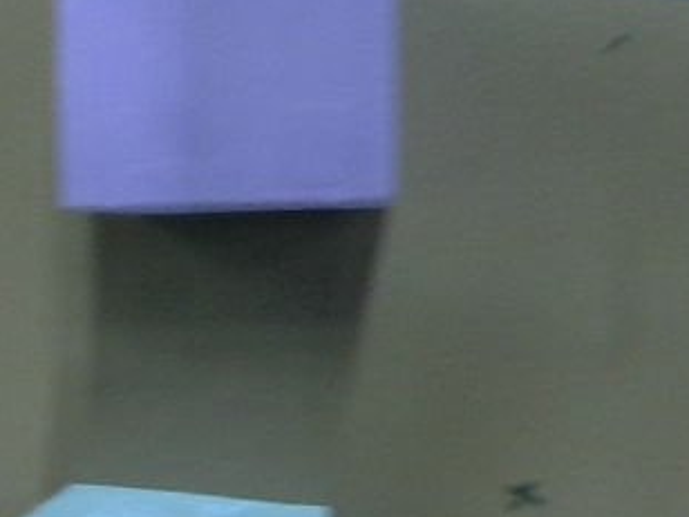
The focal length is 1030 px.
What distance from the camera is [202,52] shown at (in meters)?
0.183

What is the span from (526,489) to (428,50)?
10.5 centimetres

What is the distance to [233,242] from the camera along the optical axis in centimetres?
24.3

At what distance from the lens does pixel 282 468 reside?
24.4 centimetres

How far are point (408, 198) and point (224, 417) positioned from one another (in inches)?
2.64

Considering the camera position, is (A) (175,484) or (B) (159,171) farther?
(A) (175,484)

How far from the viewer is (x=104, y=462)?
245 mm

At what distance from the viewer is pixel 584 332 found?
0.241 metres

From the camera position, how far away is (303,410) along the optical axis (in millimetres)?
244

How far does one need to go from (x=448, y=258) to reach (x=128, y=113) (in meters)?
0.089

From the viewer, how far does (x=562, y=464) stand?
242 mm

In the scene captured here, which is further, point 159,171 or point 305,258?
point 305,258

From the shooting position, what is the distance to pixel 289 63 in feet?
0.598

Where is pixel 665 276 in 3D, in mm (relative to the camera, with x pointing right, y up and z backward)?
(75, -4, -240)

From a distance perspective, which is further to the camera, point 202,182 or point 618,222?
point 618,222

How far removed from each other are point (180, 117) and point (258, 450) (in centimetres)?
9.3

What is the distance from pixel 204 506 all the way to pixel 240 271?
5.4 centimetres

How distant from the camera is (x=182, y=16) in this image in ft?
0.599

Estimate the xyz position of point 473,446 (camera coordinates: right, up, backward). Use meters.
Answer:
(0.030, -0.044, -0.243)

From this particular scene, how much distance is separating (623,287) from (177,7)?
12.2 cm

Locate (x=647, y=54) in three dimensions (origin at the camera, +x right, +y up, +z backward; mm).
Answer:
(70, 47, -239)
